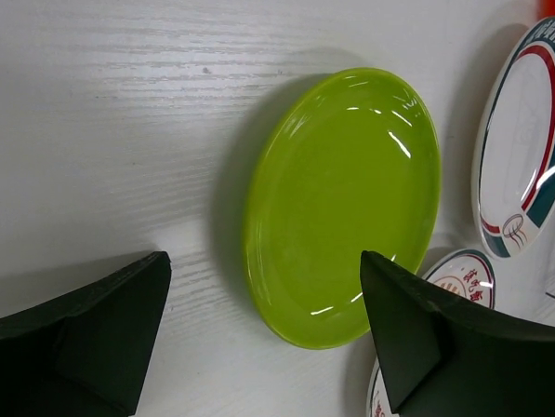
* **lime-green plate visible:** yes
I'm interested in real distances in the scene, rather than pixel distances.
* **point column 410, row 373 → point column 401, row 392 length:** 1 cm
